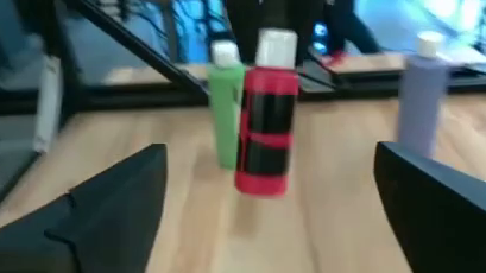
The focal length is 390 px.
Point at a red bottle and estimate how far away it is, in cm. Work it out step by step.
Location: (271, 82)
Opposite edges: (258, 194), (278, 29)
Size in pixels = sqrt((278 - 258)**2 + (194 - 29)**2) = 166 px
Physical size ~ 9.7 cm
Distance from the camera = focal length * physical size / size in pixels = 390 * 9.7 / 166 = 22.8 cm
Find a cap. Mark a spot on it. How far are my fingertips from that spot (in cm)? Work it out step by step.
Where the fingertips would meet: at (281, 161), depth ~ 10.9 cm
Cap: at (276, 51), depth ~ 22.3 cm
Ahead = object depth - fingertip depth = 22.3 - 10.9 = 11.4 cm
Right of the fingertips ~ 0.8 cm
Down from the fingertips ~ -4.4 cm
Straight-line distance = sqrt(ahead**2 + right**2 + down**2) = sqrt(11.4**2 + 0.8**2 + (-4.4)**2) = 12.2 cm
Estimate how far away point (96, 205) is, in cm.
6.9
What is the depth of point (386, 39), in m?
2.974
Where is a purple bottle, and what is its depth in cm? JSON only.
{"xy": [427, 69], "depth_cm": 43.9}
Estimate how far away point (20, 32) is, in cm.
338.0
